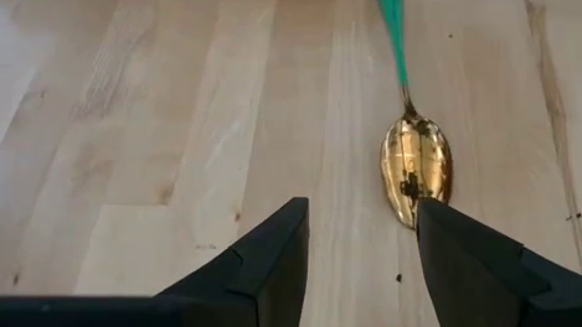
Q: Could you estimate how far the green handle at x=392, y=16 is from the camera? Answer in a sentence.
A: It's about 11.3 inches away.
Q: Could you estimate how far the spot at x=73, y=234 is from the camera? Answer in a sentence.
A: It's about 10.3 inches away.
Q: Could you estimate how far the spot at x=308, y=88 is from the camera? Answer in a sentence.
A: It's about 10.8 inches away.
Q: Could you estimate how far the spot at x=565, y=165 is from the camera? Answer in a sentence.
A: It's about 8.5 inches away.
Q: Could you estimate how far the spot at x=423, y=104 is from the camera? Answer in a sentence.
A: It's about 9.9 inches away.
